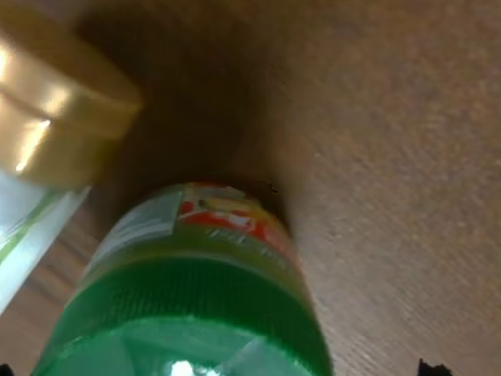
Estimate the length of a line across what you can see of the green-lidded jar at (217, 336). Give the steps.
True size ≈ 5.5 cm
Opposite edges: (52, 336), (321, 336)
Size in pixels = 321 - 52 = 269 px
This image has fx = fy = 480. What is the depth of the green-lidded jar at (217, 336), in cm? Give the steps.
Distance = focal length × true size / size in pixels = 480 × 5.5 / 269 = 9.8 cm
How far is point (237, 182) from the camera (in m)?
0.160
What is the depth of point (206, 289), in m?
0.095
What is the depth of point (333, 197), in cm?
16.0
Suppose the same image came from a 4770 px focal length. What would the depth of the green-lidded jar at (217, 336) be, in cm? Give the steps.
Distance = focal length × true size / size in pixels = 4770 × 5.5 / 269 = 97.5 cm
